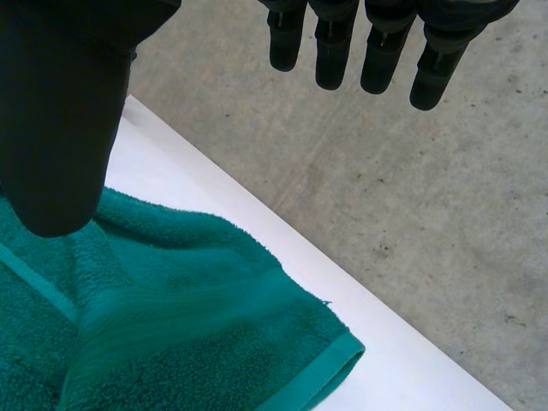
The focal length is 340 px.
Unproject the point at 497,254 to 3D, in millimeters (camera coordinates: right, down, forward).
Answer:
(347, 80, 513)

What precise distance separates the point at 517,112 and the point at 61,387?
61.3cm

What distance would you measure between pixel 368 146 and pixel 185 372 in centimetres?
50.3

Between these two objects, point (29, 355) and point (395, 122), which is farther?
point (395, 122)

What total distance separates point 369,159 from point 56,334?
1.722ft

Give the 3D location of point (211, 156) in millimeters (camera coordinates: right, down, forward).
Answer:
(-132, -102, 743)

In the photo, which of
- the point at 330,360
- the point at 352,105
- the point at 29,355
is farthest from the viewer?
the point at 352,105

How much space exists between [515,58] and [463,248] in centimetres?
29.3

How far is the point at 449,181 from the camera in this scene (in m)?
0.537

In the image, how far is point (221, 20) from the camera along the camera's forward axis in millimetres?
727

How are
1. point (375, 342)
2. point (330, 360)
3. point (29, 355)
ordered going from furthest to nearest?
1. point (375, 342)
2. point (330, 360)
3. point (29, 355)

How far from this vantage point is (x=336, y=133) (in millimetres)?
617

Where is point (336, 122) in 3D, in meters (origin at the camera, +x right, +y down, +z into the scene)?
(0.120, -0.147, 0.616)

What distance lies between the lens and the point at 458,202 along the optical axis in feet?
1.746

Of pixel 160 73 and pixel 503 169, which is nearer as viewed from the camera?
pixel 503 169

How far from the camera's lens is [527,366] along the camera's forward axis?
1.651 ft

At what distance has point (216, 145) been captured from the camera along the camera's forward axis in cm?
73.7

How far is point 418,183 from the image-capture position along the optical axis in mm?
557

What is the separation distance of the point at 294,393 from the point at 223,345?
57mm

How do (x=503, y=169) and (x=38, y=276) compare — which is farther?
(x=503, y=169)

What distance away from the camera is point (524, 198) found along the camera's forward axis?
19.50 inches

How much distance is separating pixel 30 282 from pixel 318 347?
0.654 feet

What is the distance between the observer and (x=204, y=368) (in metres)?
0.191
